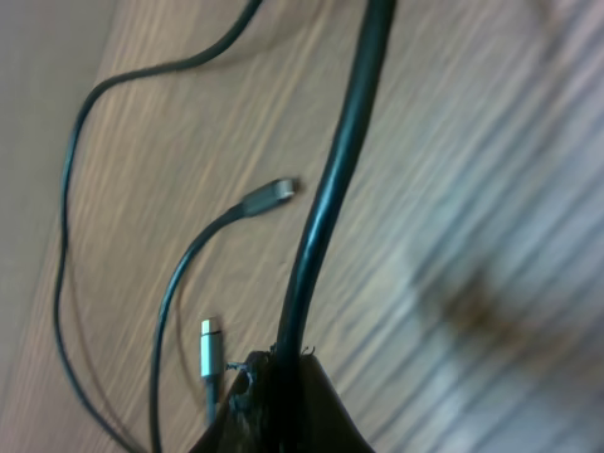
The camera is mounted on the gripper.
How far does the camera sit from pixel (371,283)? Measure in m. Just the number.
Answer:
0.159
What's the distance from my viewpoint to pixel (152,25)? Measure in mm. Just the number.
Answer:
243
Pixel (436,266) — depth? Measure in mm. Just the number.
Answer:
144
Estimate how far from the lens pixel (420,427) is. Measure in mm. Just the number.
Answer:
148
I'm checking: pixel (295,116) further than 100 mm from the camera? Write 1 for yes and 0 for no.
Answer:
1
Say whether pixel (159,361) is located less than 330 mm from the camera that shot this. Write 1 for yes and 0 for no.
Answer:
1
